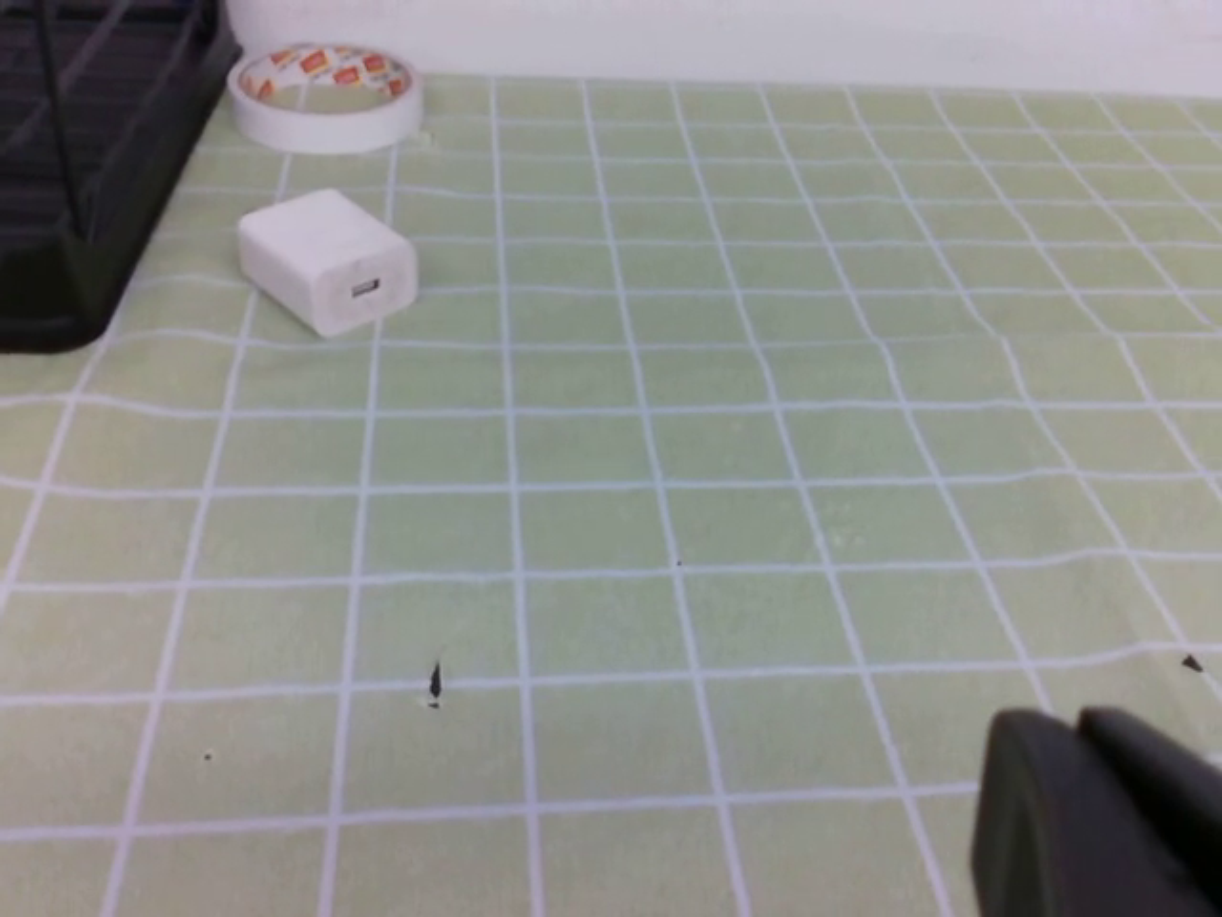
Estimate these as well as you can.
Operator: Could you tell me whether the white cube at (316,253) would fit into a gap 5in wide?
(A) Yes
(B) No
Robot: A
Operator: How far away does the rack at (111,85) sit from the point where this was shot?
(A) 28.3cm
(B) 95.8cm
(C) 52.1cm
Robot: C
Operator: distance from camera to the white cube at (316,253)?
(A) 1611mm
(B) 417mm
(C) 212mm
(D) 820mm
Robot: B
